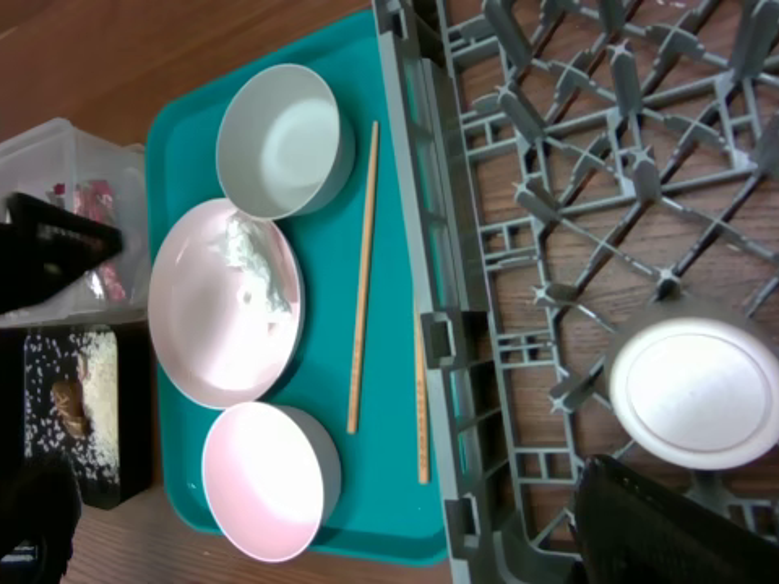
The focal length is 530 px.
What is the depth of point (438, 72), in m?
0.34
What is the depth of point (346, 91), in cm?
42.3
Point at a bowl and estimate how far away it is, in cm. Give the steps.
Position in the image: (284, 135)
Edge pixels: (284, 65), (284, 216)
Size in the image = 216 - 65 = 151 px
True size ≈ 11.7 cm
Depth = focal length * true size / size in the image = 530 * 11.7 / 151 = 41.1 cm
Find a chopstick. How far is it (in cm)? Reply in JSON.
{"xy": [374, 143], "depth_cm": 40.4}
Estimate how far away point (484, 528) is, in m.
0.28
